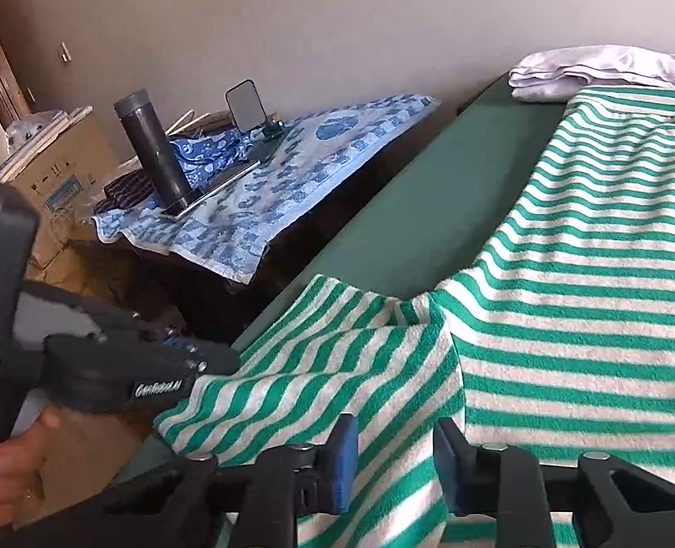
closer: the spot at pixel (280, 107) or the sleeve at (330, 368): sleeve at (330, 368)
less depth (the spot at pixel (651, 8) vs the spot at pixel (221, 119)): spot at pixel (651, 8)
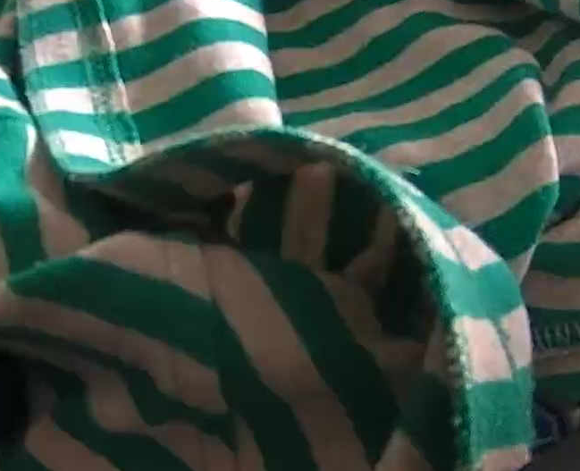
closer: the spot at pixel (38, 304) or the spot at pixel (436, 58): spot at pixel (38, 304)
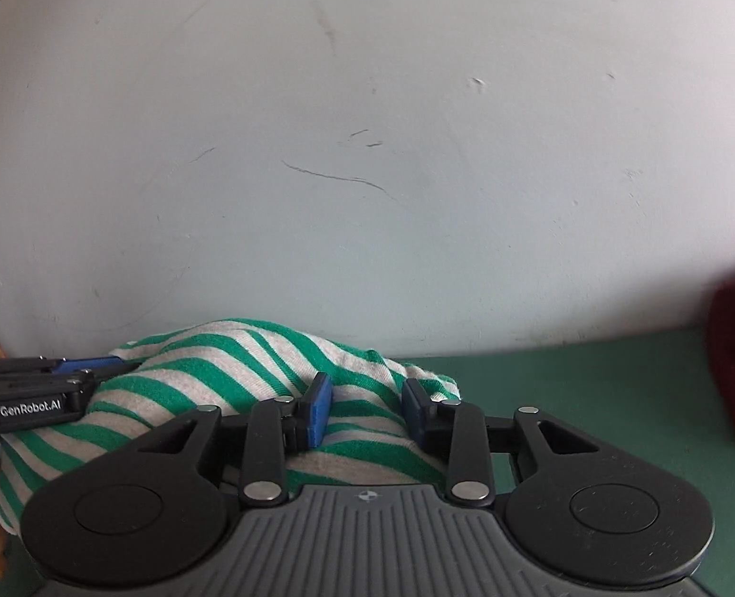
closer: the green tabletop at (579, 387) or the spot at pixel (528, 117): spot at pixel (528, 117)
